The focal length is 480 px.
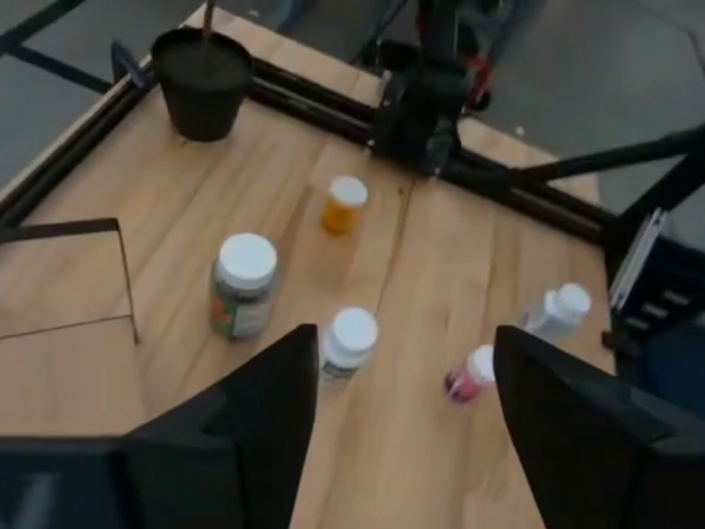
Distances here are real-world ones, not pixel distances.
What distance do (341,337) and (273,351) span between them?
343 mm

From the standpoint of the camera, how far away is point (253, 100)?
0.718m

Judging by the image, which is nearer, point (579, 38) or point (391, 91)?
point (391, 91)

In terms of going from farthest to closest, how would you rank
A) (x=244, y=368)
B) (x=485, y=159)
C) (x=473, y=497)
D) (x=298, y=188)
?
(x=485, y=159) > (x=298, y=188) > (x=473, y=497) > (x=244, y=368)

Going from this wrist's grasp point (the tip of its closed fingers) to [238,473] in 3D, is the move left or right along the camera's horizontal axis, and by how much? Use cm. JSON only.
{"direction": "left", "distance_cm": 2.8}

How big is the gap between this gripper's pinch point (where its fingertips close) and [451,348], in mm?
479

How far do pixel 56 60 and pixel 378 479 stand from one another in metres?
2.043

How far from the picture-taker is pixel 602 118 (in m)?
2.724

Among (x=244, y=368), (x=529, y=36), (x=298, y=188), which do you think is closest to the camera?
(x=244, y=368)

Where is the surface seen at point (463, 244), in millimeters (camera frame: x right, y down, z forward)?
(158, -28, 673)

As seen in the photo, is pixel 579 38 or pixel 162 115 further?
pixel 579 38

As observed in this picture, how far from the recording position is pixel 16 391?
0.377 meters

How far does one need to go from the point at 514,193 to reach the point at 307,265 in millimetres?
366

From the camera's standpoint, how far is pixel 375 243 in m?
0.628

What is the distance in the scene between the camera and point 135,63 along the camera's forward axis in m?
0.647

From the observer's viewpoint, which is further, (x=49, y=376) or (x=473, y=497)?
(x=473, y=497)

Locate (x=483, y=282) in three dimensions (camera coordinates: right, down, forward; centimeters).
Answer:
(18.0, 2.5, 64.4)

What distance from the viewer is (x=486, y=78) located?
244.1cm

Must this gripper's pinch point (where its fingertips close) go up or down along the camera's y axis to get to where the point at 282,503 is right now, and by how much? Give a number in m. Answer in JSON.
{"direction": "down", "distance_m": 0.019}

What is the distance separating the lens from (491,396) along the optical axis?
549mm

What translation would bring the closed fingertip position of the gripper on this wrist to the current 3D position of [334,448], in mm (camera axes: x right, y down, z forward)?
(-32, 161, 356)

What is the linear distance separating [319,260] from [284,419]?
51.4 cm

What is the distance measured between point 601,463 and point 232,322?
42.4 cm

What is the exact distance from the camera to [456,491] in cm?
47.5

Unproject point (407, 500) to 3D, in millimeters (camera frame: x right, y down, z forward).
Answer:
(54, 229, 457)

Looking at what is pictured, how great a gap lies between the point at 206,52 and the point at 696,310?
2.822 feet

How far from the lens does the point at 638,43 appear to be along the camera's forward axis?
3.558 m
